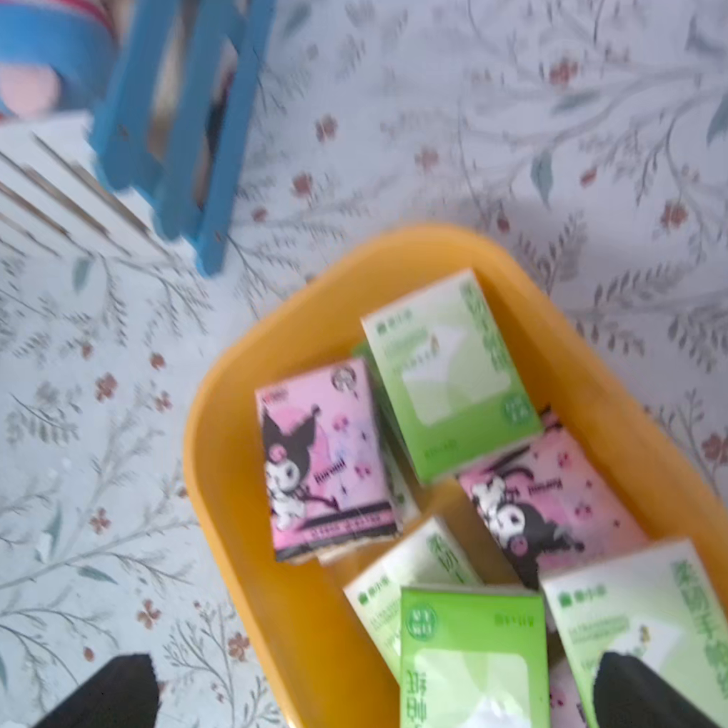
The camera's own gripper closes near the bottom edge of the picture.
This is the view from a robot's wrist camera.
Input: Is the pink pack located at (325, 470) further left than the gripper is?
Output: Yes
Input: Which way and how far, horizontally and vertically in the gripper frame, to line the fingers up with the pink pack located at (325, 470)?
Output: Move 2.2cm to the left and 2.0cm down.
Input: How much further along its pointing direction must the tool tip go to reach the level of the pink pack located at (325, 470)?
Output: I'd say 10.5cm.
